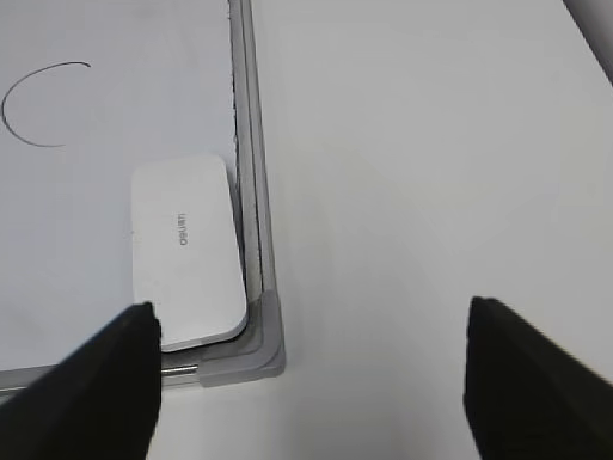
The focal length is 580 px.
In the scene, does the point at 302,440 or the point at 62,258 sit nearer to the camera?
the point at 302,440

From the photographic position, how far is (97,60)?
0.461 meters

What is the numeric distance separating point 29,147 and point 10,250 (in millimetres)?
88

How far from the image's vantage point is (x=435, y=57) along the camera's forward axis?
451 mm

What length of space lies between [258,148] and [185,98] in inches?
3.07

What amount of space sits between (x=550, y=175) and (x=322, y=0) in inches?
10.01

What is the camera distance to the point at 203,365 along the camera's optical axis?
292 mm

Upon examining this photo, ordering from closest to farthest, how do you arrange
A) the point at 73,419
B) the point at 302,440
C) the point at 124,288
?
the point at 73,419, the point at 302,440, the point at 124,288

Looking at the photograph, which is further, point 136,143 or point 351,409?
point 136,143

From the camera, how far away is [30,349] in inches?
12.27

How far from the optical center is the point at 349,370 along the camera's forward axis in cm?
30.0

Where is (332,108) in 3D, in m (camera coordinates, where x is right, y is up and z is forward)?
(0.019, 0.088, 0.422)

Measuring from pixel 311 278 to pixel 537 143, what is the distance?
183 millimetres

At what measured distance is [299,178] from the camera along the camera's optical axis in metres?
0.382

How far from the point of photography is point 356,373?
11.81 inches

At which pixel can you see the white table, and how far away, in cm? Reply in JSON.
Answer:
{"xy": [435, 169], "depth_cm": 38.2}

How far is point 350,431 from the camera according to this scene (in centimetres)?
28.2

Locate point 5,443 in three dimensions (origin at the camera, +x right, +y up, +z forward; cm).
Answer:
(-3.7, -2.6, 7.4)
